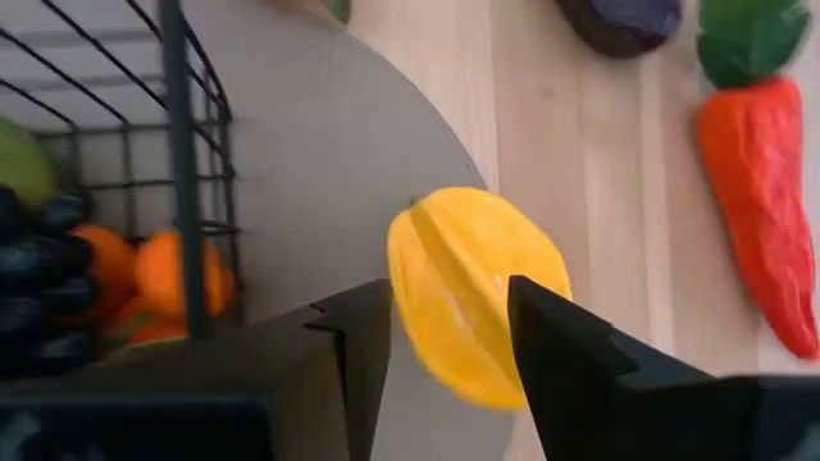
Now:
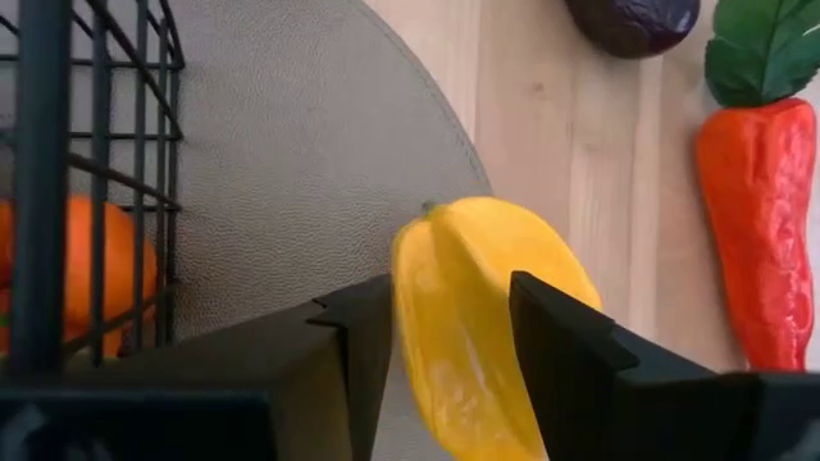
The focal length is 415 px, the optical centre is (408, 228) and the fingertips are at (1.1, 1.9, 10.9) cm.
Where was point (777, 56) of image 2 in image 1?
[757, 42]
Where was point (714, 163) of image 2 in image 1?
[713, 142]
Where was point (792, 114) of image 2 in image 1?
[777, 90]
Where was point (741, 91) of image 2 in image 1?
[731, 74]
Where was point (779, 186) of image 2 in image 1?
[771, 157]
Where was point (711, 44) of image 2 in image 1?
[699, 37]
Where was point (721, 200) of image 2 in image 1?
[722, 174]
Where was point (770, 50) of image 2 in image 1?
[751, 36]
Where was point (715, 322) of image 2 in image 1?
[727, 282]
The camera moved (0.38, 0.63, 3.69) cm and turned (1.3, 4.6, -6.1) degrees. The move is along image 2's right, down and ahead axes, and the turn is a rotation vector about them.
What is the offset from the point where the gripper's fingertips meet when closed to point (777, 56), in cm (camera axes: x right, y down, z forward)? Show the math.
In image 1: (757, 42)
Lens distortion: small
With the camera's turn undone = (757, 42) rotated by (-1.3, -4.6, 6.1) degrees = (717, 98)
Parallax in x = 717 − 777 = -60 px
Pixels from centre = 717 − 408 = 309 px
Depth = (focal length × move right − pixels from centre × move ahead) / parallax = (415 × 0.38 − 309 × 3.69) / (-60) = (157.7 − 1140.21) / (-60) = -982.51 / (-60) = 16.4 cm
Right of the camera ≈ 14.8 cm
Down from the camera ≈ -6.9 cm
Offset = (right, down, depth) − fingertips = (14.8, -6.9, 16.4) − (1.1, 1.9, 10.9) = (13.7, -8.8, 5.5) cm
Between the fingers? no
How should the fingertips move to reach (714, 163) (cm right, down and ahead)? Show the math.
In image 1: (713, 142)
Lens distortion: small
With the camera's turn undone = (713, 142) rotated by (-1.3, -4.6, 6.1) degrees = (670, 185)
Parallax in x = 670 − 714 = -44 px
Pixels from centre = 670 − 408 = 262 px
Depth = (focal length × move right − pixels from centre × move ahead) / parallax = (415 × 0.38 − 262 × 3.69) / (-44) = (157.7 − 966.78) / (-44) = -809.08 / (-44) = 18.4 cm
Right of the camera ≈ 13.8 cm
Down from the camera ≈ -2.9 cm
Offset = (right, down, depth) − fingertips = (13.8, -2.9, 18.4) − (1.1, 1.9, 10.9) = (12.7, -4.8, 7.5) cm
Between the fingers? no
